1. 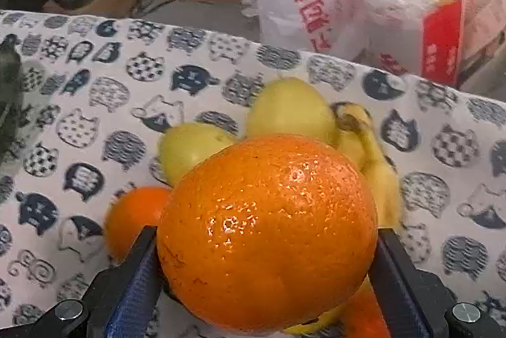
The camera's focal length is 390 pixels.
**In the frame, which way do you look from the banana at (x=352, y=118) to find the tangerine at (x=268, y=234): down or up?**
down

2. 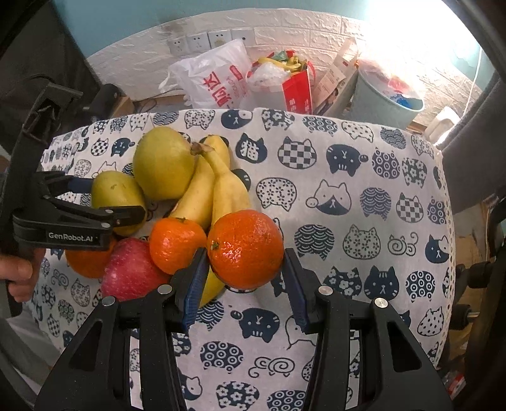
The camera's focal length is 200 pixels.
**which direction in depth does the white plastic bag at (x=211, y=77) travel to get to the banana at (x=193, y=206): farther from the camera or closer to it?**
closer

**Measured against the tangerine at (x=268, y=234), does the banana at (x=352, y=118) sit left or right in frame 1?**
right

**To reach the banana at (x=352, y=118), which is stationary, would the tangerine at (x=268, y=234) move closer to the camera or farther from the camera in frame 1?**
farther

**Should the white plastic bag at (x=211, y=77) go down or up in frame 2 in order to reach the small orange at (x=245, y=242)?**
down

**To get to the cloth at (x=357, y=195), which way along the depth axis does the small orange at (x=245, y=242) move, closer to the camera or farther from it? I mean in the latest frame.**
farther

